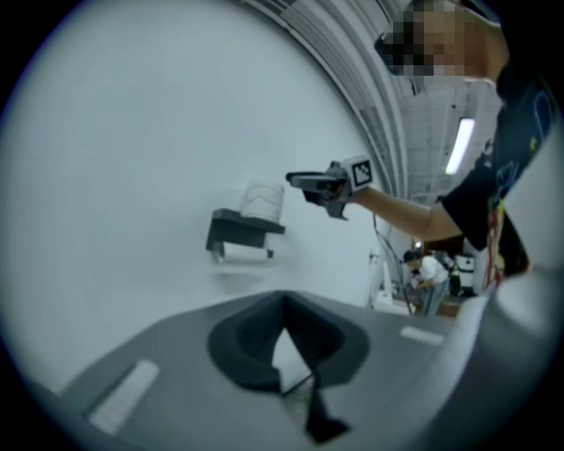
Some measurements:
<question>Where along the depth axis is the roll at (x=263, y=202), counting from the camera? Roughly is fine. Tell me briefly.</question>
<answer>Roughly 30 cm.</answer>
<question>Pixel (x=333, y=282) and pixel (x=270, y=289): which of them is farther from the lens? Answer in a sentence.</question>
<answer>Pixel (x=333, y=282) is farther.</answer>
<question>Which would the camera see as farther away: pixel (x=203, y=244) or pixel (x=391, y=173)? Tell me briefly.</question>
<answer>pixel (x=391, y=173)</answer>
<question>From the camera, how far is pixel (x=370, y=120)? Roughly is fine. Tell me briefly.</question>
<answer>Close to 118 cm.</answer>
